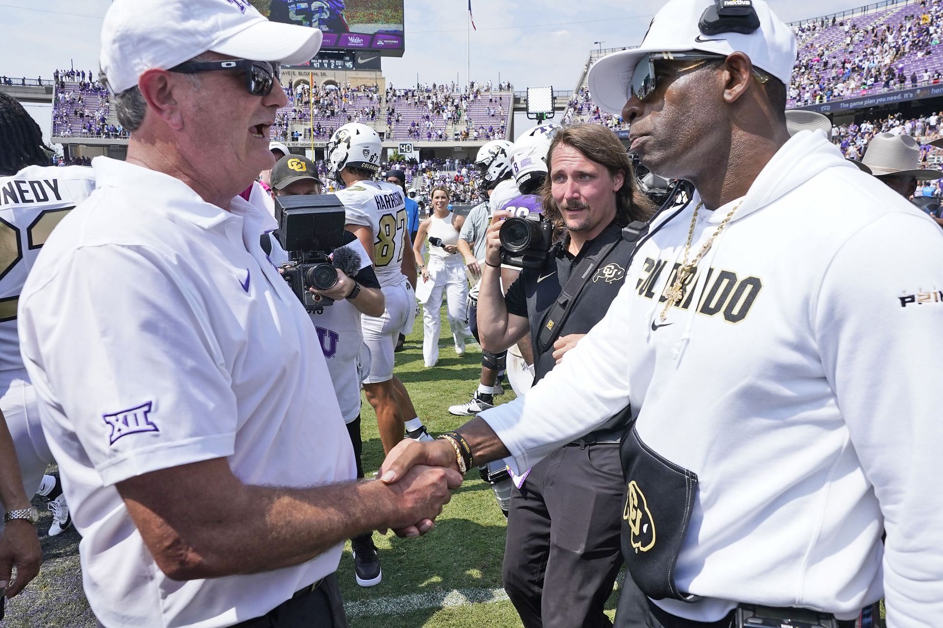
Longest visible extent of the football player near <389, 267> in feet? Answer: About 5.3 feet.
Let me know the length of the photographer near <342, 336>. (in feet) Answer: About 5.7 feet.
How long would a straight line from the football player near <389, 267> to the white football helmet near <532, 156> be in feet? Answer: About 4.2 feet.
closer one? the white football helmet near <532, 156> / the football player near <389, 267> Answer: The white football helmet.
the black camera near <310, 244> how wide
(in feet) Answer: About 0.7 feet.
What is the longest dimension of the white football helmet near <532, 156> in feet? Answer: About 1.0 feet.
